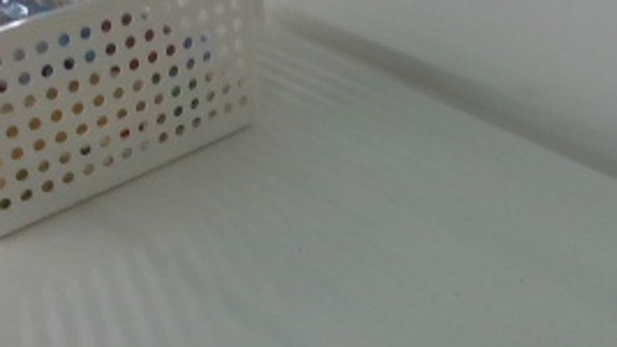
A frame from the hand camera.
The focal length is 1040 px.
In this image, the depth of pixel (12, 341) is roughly 636 millimetres.
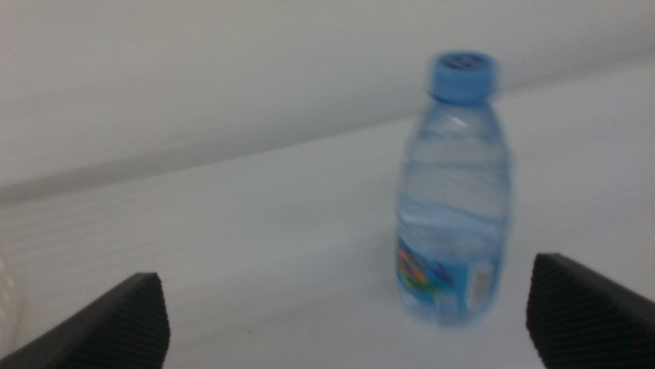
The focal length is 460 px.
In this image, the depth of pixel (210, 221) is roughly 422 millimetres.
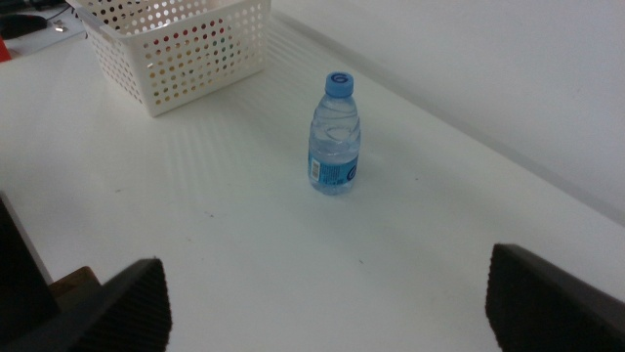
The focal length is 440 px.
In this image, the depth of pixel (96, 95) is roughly 750 millimetres.
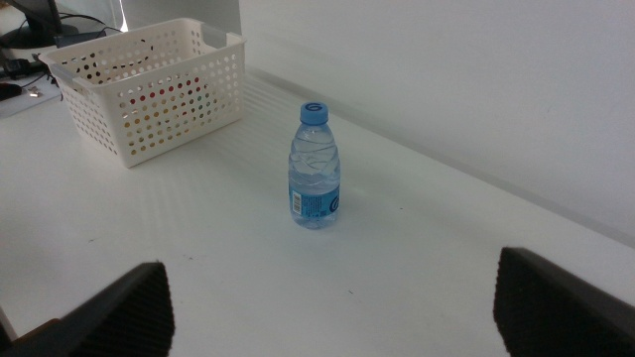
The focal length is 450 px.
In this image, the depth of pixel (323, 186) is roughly 544 millimetres.
